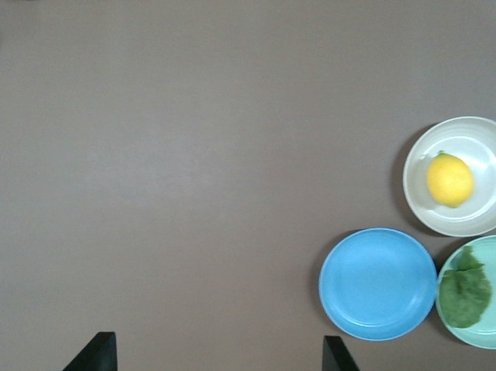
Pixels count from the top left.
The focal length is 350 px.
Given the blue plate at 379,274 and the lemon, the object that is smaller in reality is the lemon.
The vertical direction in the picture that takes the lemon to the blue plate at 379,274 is down.
